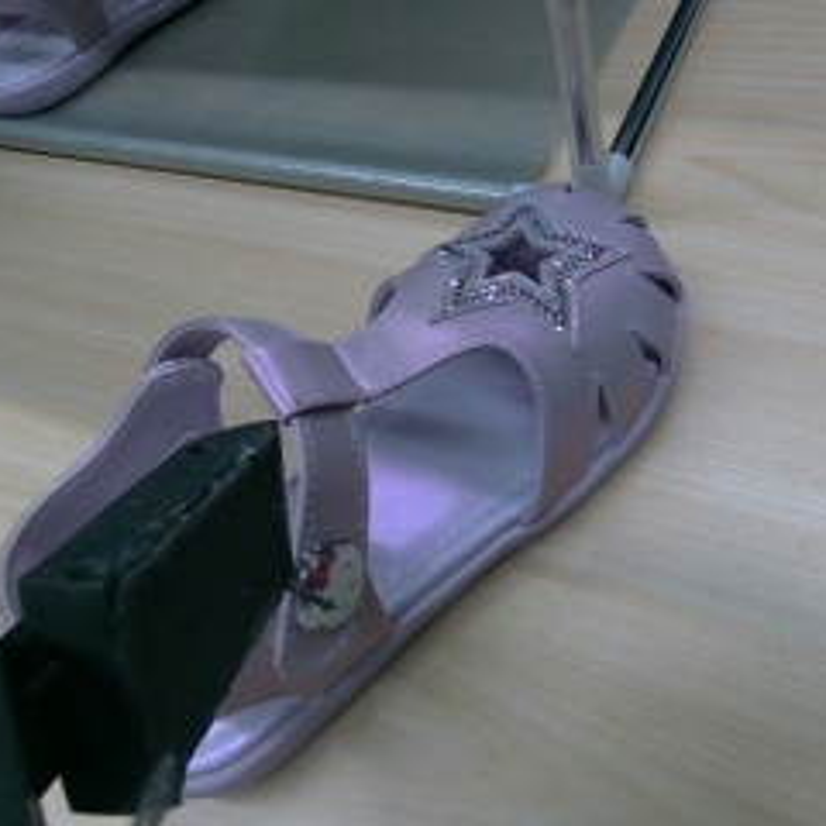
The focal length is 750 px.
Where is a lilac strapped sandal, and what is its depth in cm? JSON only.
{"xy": [466, 414], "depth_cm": 19.3}
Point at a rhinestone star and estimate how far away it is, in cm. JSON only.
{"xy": [521, 259], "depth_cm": 18.0}
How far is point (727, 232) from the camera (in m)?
0.234
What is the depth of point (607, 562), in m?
0.181
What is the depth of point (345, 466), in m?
0.141
